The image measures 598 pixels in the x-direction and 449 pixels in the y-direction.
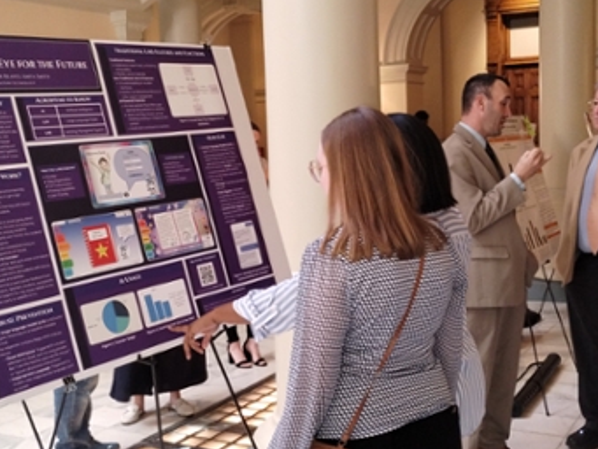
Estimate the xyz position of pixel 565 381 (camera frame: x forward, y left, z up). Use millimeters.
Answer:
(4651, -1483, -873)

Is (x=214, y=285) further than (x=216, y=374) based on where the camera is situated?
No

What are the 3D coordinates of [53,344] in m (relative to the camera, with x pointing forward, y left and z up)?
(2.10, 0.61, -0.30)

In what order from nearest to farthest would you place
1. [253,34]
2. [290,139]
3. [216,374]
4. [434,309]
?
[434,309] → [290,139] → [216,374] → [253,34]

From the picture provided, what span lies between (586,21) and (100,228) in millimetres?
5063

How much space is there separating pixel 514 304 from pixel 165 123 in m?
1.53

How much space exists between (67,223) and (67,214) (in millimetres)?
23

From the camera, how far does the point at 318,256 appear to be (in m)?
1.62

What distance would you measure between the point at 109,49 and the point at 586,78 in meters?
4.84

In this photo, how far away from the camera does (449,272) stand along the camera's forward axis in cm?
171

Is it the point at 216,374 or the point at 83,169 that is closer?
the point at 83,169

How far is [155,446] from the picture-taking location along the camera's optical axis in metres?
3.98

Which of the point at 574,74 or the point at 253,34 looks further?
the point at 253,34

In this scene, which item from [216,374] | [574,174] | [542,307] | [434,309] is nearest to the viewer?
[434,309]

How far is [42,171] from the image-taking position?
2.14 meters

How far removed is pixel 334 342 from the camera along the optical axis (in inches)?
62.3

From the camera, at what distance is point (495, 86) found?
10.7 ft

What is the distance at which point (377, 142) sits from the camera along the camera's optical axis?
1.63 meters

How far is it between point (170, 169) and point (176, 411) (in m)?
2.31

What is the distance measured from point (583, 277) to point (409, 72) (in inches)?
330

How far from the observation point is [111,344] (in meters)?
2.22

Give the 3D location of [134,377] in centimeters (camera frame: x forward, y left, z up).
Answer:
(412, 80, -75)

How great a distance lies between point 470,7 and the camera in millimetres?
12738
